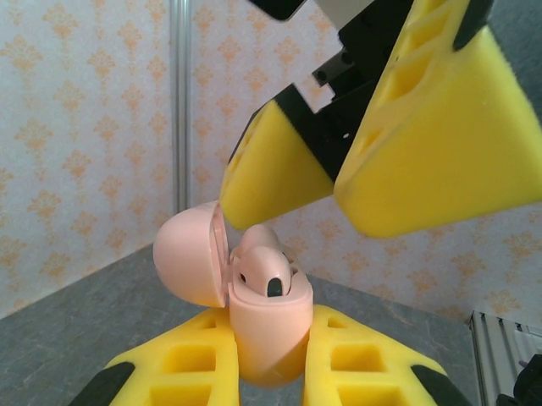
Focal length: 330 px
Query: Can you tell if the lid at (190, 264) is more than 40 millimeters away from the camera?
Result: yep
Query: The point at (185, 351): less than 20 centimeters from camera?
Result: yep
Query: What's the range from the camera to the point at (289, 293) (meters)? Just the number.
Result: 0.07
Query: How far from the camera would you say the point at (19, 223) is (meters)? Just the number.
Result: 0.56
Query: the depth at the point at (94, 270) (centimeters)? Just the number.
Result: 72
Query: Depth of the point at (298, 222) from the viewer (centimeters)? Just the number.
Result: 78
